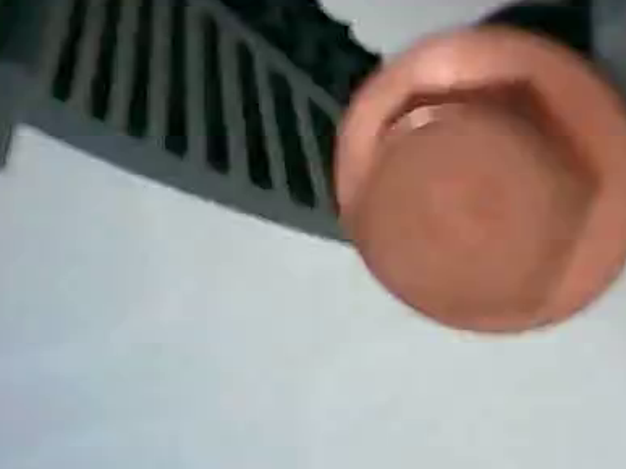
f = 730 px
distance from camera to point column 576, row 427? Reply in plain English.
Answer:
The distance from the camera to point column 576, row 427 is 24.4 cm.
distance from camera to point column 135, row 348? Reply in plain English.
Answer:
The distance from the camera to point column 135, row 348 is 22.1 cm.
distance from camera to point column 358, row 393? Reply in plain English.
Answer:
The distance from the camera to point column 358, row 393 is 23.1 cm.
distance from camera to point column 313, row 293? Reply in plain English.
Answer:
The distance from the camera to point column 313, row 293 is 23.4 cm.
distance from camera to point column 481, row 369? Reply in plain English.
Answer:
The distance from the camera to point column 481, row 369 is 24.1 cm.
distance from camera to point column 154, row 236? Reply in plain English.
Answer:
The distance from the camera to point column 154, row 236 is 22.8 cm.
